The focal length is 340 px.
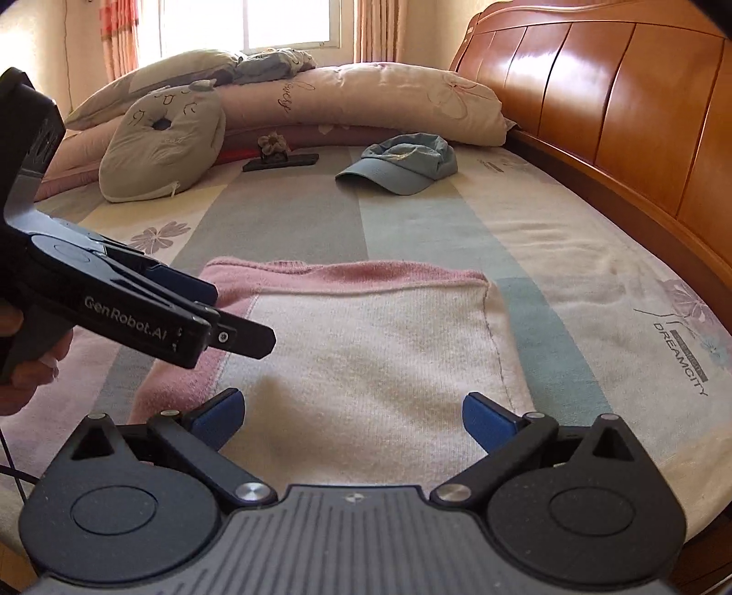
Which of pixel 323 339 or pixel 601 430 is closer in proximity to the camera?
pixel 601 430

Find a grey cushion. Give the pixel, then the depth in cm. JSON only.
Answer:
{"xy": [165, 142], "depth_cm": 51.2}

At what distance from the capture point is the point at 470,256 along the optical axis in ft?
1.203

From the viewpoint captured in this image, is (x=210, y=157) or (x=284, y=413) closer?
(x=284, y=413)

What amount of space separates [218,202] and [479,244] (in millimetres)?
410

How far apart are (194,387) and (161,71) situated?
0.883m

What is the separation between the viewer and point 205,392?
0.182 meters

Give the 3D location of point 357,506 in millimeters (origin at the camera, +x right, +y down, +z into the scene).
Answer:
(1, 35, 55)

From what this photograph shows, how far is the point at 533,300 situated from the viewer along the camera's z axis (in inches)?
11.92

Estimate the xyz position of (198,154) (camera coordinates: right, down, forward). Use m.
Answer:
(-0.307, -0.317, 0.577)

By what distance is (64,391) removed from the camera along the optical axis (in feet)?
0.700

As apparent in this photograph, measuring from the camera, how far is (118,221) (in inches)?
19.70

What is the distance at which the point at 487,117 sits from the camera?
0.668m

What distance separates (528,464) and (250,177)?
2.170ft

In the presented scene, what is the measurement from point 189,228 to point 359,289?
318 millimetres

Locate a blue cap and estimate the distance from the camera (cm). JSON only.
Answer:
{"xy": [403, 163], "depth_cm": 52.0}

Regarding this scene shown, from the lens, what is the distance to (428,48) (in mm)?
1779

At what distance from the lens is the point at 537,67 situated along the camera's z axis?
64.7 cm

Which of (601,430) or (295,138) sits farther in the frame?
(295,138)
